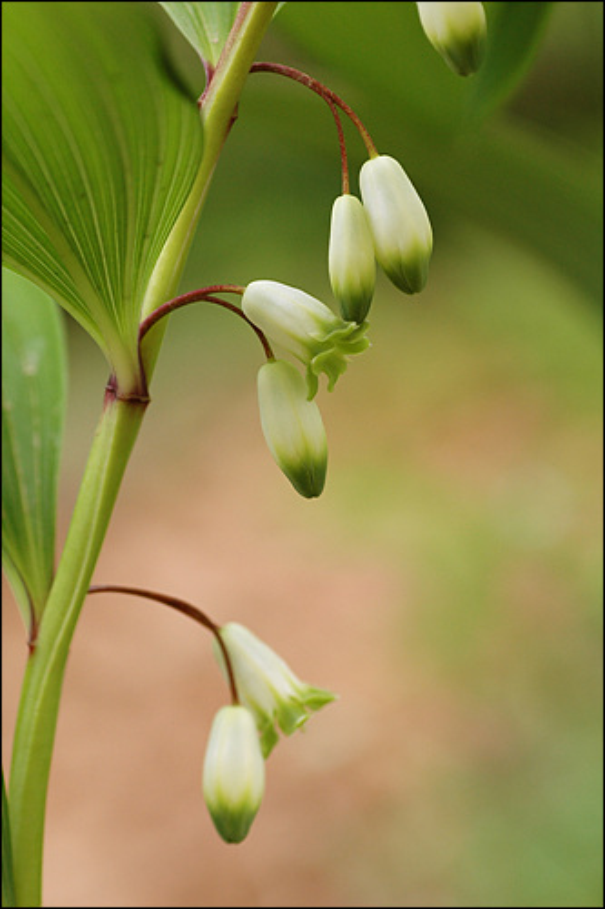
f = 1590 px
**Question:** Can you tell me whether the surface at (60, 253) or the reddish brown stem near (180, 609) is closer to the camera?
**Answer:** the surface at (60, 253)

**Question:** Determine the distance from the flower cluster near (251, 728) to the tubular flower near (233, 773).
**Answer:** It's about 0.9 cm.

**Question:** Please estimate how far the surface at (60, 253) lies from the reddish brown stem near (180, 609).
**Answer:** About 5.7 cm.

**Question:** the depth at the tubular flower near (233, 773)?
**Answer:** Somewhere near 21.5 cm.

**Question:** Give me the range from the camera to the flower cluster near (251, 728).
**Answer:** Roughly 22.3 cm.

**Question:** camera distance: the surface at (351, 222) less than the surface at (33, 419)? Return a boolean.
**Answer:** true

